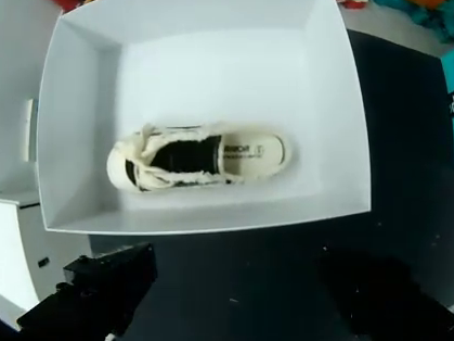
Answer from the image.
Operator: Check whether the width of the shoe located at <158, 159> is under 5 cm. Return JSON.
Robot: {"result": false}
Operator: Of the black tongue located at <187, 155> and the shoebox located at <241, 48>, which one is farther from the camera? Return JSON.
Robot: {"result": "shoebox"}
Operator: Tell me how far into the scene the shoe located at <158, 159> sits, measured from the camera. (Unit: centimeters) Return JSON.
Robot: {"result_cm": 28.2}
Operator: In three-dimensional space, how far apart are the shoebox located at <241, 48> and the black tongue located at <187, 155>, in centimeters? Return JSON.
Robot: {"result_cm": 20.3}
